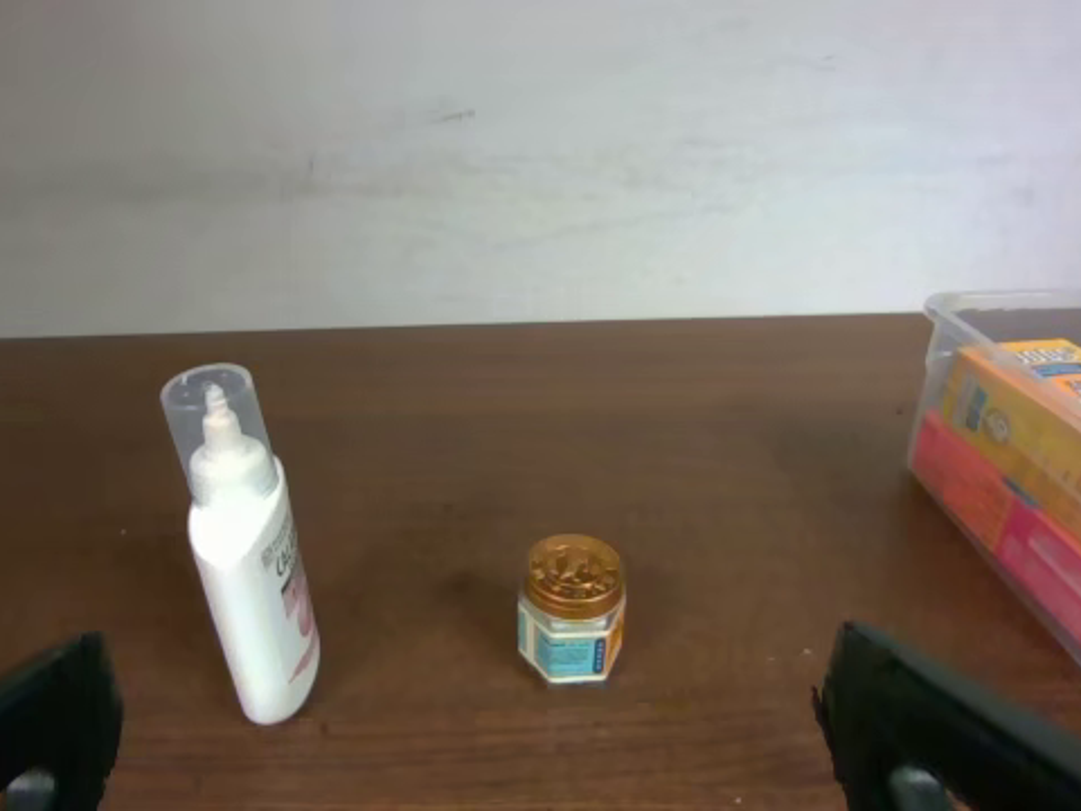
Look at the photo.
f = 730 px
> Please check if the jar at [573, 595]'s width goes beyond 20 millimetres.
Yes.
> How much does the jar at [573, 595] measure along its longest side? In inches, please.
2.3 inches.
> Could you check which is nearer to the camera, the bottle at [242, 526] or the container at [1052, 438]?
The bottle.
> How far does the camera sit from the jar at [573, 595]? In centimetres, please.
27.9 centimetres.
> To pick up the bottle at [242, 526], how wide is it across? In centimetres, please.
3.3 centimetres.
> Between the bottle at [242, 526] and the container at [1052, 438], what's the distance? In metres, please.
0.332 metres.
